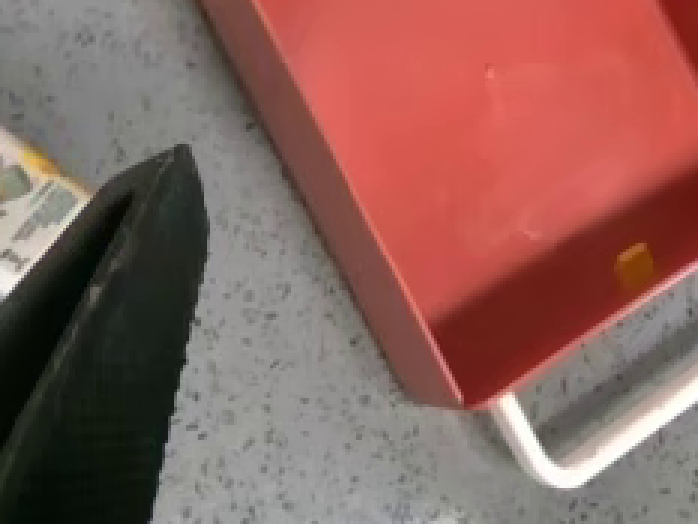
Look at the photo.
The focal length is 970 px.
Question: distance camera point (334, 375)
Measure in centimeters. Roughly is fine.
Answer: 37 centimeters

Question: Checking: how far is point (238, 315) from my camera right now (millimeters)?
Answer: 365 millimeters

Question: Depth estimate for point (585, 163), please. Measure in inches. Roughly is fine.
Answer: 16 inches

